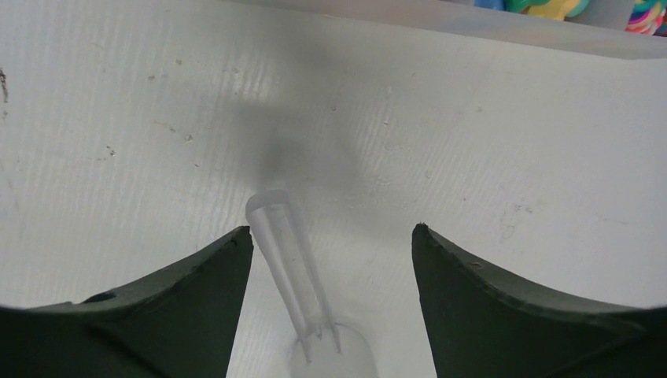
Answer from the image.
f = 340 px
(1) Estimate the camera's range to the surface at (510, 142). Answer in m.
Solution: 0.214 m
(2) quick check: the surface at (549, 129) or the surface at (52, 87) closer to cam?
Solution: the surface at (52, 87)
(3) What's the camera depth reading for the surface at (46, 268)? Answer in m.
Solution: 0.201 m
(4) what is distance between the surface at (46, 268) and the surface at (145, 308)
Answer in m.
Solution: 0.193 m
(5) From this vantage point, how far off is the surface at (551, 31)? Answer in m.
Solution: 0.163 m
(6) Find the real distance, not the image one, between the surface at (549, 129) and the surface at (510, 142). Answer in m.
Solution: 0.027 m
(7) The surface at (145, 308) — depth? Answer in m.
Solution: 0.066 m
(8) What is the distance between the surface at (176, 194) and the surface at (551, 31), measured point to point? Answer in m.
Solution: 0.215 m
